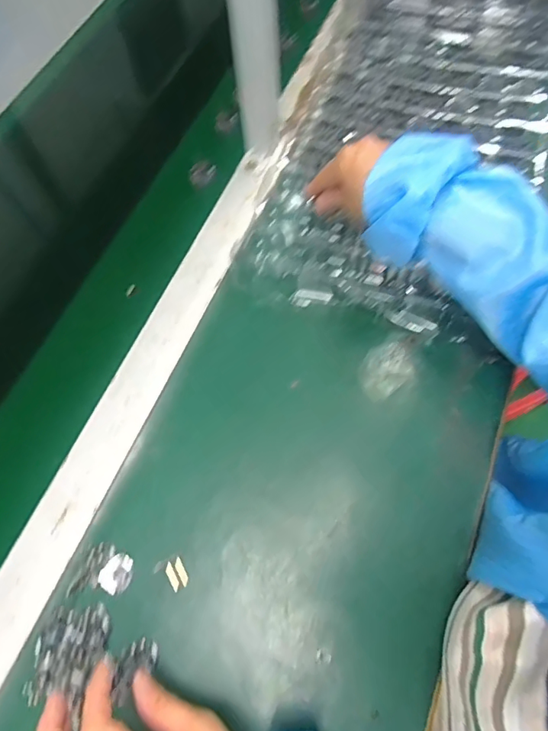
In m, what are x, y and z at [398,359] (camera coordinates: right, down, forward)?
(0.117, -0.005, 0.460)

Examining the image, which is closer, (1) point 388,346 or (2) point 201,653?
(2) point 201,653

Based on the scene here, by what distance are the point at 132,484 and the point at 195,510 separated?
0.060 m

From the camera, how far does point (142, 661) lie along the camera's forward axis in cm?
36.5

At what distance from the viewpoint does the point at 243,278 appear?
498mm

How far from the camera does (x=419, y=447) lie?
0.430 m

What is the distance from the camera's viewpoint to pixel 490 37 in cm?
59.4

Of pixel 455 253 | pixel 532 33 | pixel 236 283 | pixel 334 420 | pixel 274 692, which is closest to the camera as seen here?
pixel 274 692

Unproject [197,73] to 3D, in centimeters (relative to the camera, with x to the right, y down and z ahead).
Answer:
(-12.6, -48.0, 80.3)

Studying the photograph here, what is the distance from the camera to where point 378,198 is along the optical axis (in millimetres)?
393

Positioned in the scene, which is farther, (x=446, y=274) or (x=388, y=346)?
(x=388, y=346)

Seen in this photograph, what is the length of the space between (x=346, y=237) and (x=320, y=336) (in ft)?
0.369

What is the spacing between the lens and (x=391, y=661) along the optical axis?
1.188 feet

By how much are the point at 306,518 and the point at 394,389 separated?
0.462 ft

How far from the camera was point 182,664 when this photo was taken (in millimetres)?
363

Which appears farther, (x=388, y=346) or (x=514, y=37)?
(x=514, y=37)

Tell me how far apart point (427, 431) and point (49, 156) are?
76.7 cm

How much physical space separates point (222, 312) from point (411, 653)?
0.334 m

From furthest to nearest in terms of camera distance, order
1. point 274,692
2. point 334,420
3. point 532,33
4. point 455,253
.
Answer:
point 532,33
point 334,420
point 455,253
point 274,692

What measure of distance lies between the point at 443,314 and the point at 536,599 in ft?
0.849

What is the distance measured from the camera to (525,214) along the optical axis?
0.384m

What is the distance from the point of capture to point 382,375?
0.456m

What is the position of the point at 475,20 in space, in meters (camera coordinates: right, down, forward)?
(0.244, -0.417, 0.592)
